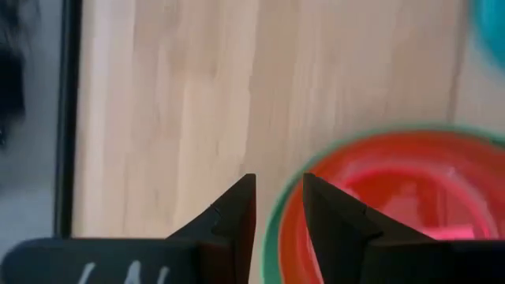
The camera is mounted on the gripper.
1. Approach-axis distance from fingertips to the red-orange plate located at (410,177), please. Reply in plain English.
Depth-wise, along the approach, the red-orange plate located at (410,177) lies in front of the fingers by 97mm.
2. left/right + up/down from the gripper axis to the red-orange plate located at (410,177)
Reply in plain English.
The sideways and vertical offset from the gripper's axis to the red-orange plate located at (410,177) is 122mm right and 45mm down.
